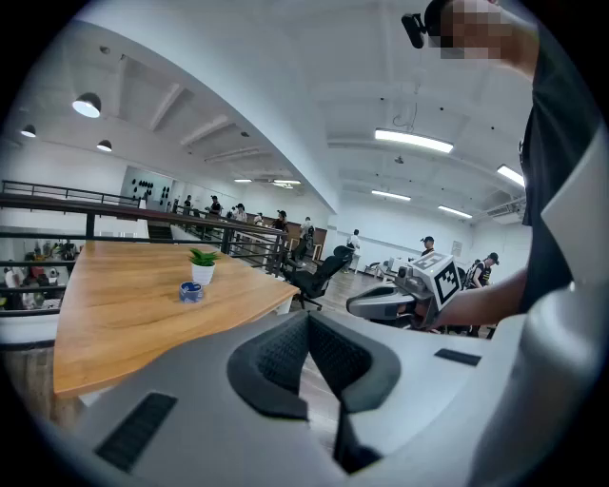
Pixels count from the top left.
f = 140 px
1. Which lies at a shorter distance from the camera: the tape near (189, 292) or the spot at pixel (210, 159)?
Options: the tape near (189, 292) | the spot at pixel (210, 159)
the tape near (189, 292)
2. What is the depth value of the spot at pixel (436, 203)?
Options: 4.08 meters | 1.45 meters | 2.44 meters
4.08 meters
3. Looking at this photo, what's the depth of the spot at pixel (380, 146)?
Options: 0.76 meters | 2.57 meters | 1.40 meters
2.57 meters
